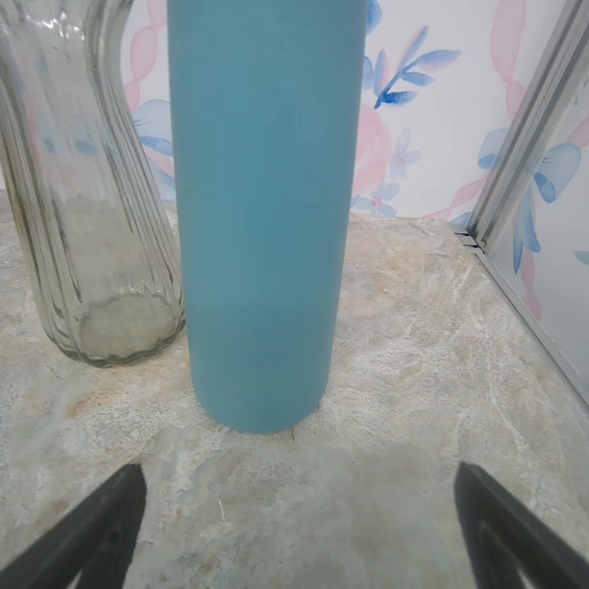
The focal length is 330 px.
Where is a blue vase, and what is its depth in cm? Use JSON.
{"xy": [264, 60], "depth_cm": 11.1}
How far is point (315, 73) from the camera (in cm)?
11.7
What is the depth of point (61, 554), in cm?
6.4
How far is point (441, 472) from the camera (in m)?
0.217
